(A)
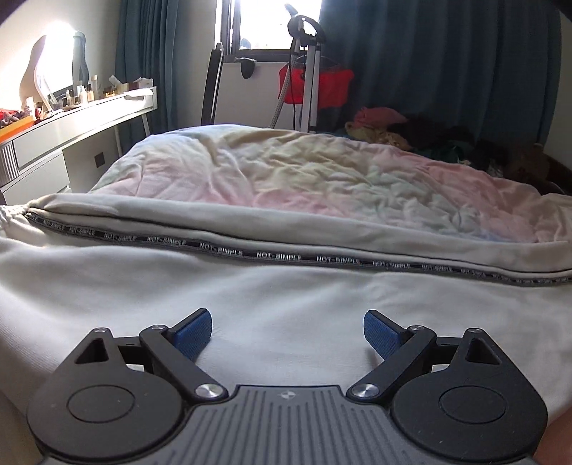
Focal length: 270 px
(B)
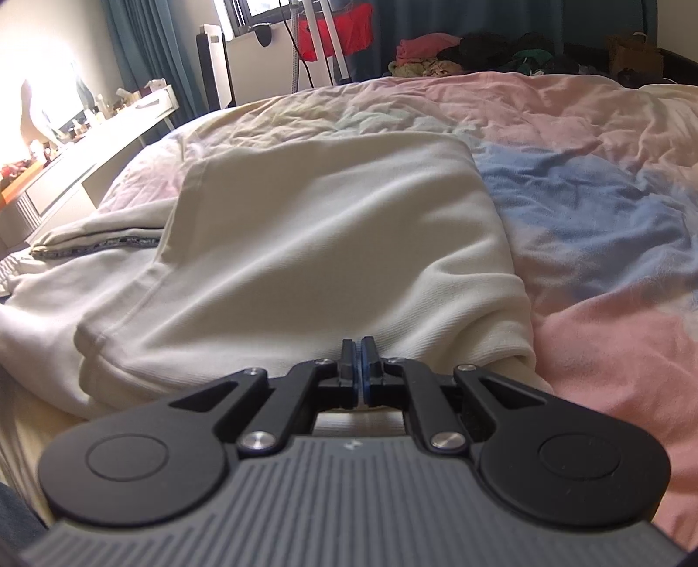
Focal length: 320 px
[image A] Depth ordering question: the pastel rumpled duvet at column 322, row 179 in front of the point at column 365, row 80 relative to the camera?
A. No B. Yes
B
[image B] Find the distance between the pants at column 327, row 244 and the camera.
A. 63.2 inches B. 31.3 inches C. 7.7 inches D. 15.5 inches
C
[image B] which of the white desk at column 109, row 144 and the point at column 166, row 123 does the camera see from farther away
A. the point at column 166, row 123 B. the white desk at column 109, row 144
A
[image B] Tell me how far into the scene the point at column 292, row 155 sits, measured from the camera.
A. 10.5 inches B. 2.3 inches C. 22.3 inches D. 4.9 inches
A
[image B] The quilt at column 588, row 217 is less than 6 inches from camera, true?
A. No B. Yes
A
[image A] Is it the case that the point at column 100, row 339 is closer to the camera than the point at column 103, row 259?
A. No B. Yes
B
